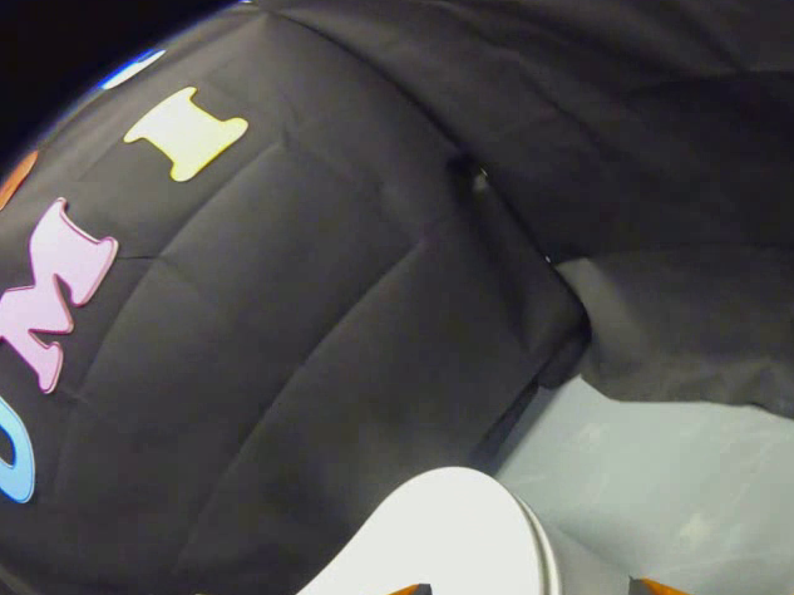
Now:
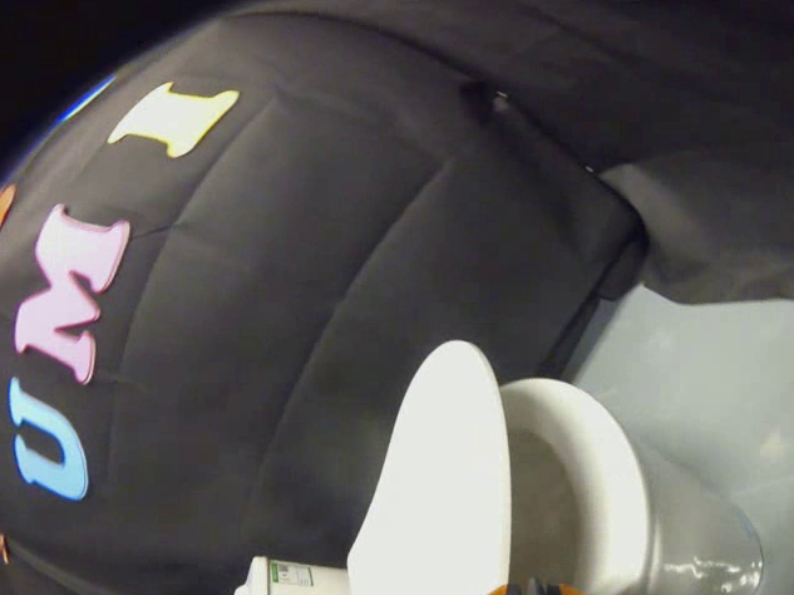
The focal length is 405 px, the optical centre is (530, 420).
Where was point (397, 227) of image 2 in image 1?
[362, 301]
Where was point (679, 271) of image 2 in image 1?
[614, 368]
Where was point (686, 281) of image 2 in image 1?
[620, 378]
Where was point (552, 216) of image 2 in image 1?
[506, 304]
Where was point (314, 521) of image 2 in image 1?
[249, 569]
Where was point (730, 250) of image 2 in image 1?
[666, 351]
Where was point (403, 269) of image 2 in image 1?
[361, 342]
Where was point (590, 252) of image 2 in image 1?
[535, 341]
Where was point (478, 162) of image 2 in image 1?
[448, 245]
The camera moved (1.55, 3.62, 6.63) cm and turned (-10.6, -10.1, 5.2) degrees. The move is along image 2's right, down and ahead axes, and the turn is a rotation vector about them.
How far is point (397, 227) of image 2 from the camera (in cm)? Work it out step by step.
Same point in image 1: (362, 301)
Lens distortion: too large to triangulate
Estimated depth ≈ 65.6 cm
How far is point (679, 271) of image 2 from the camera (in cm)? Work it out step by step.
Same point in image 1: (614, 368)
Lens distortion: too large to triangulate
Estimated depth ≈ 85.1 cm
